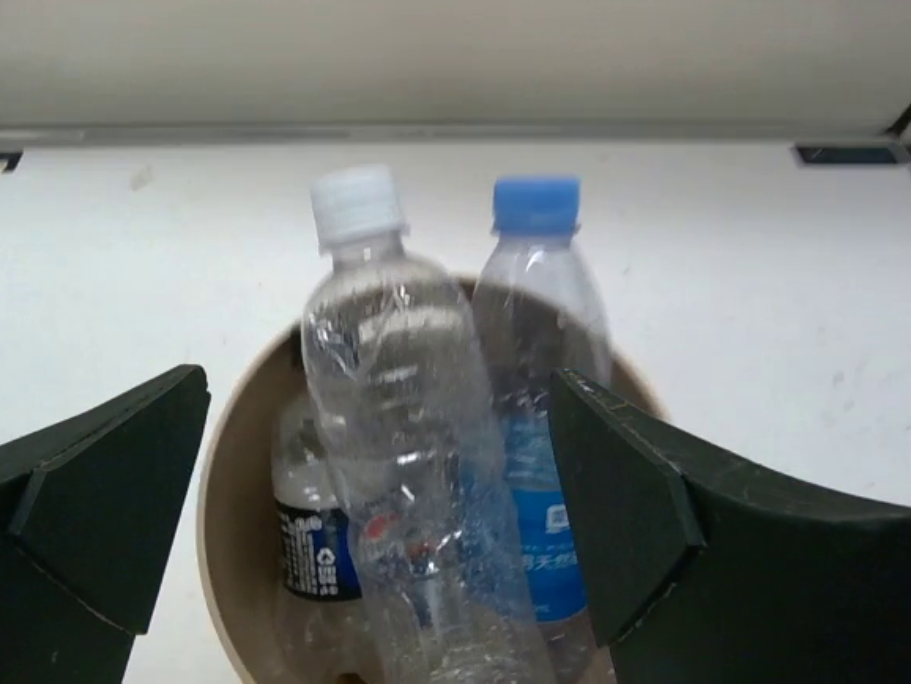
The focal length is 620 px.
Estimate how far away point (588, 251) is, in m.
0.60
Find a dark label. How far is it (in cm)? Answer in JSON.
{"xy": [319, 572], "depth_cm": 25.0}
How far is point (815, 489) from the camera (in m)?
0.08
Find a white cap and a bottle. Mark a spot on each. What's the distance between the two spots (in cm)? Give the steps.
White cap: at (356, 204), depth ≈ 20.0 cm
Bottle: at (393, 353), depth ≈ 19.7 cm
Gap in the image plane ≈ 4.9 cm
Depth gap = 20.0 - 19.7 = 0.3 cm
Distance = sqrt(gap in the image plane^2 + depth gap^2) = sqrt(4.9^2 + 0.3^2) = 4.9 cm
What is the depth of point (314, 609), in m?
0.26
